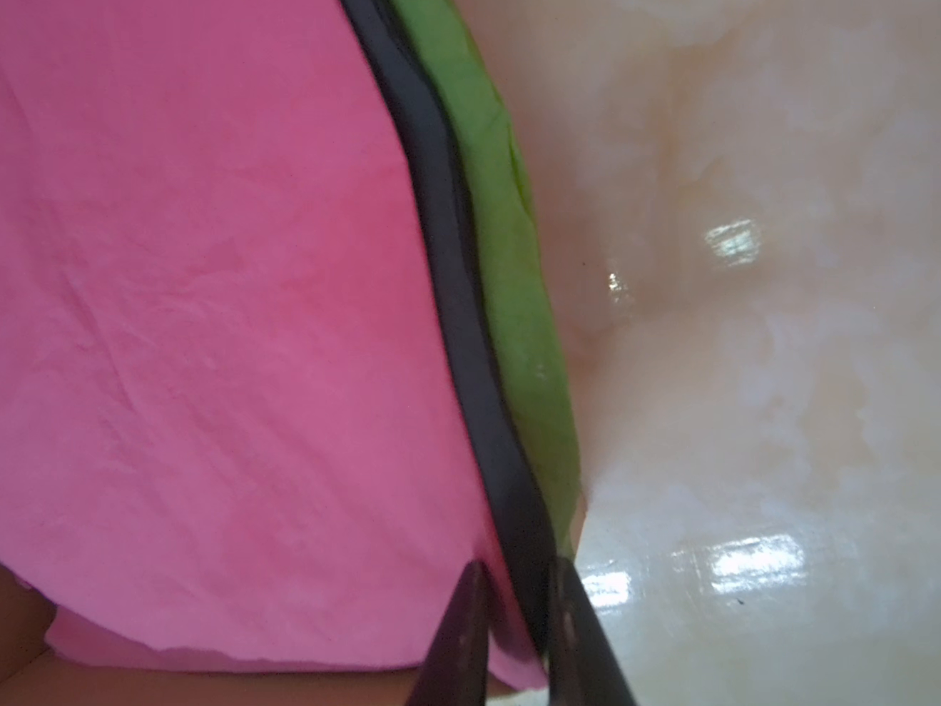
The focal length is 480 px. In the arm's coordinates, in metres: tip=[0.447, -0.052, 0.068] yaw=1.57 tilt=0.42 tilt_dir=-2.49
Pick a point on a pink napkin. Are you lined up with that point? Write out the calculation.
Pink napkin: pixel (120, 193)
Where the gripper would land: (513, 590)
Offset right in the picture ≈ -0.097 m
Offset up in the picture ≈ 0.074 m
Picture right, in the arm's axes = (cos(yaw), sin(yaw)) = (cos(1.57), sin(1.57)) = (0.001, 1.000)
Picture up, in the arm's axes = (-sin(yaw), cos(yaw)) = (-1.000, 0.001)
Move = offset right × picture right + offset up × picture up = -0.097 × (0.001, 1.000) + 0.074 × (-1.000, 0.001) = (-0.074, -0.097) m
Target = tip + move = (0.447, -0.052) + (-0.074, -0.097) = (0.373, -0.149) m
Distance to move = √((-0.074)² + (-0.097)²) = 0.122 m
Lined up (within 0.02 m)? 0.122 ≥ 0.02, so no
